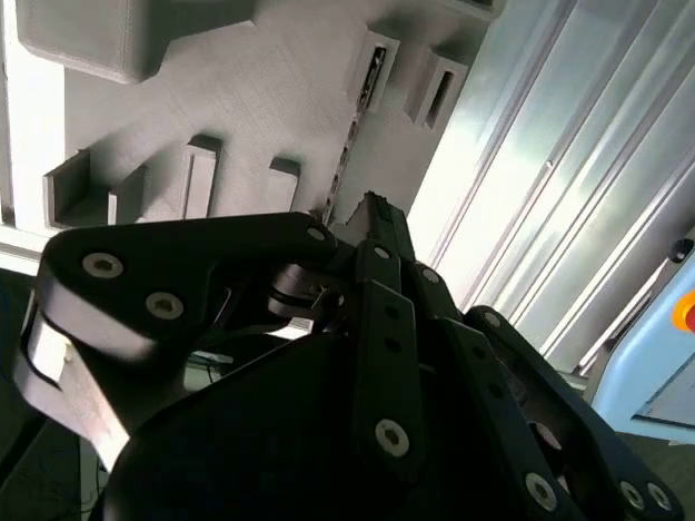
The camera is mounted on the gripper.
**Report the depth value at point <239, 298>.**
0.11 m

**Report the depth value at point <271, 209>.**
0.27 m

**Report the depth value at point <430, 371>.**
0.10 m

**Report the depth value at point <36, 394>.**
0.09 m

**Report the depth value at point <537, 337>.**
0.34 m

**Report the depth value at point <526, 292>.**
0.32 m

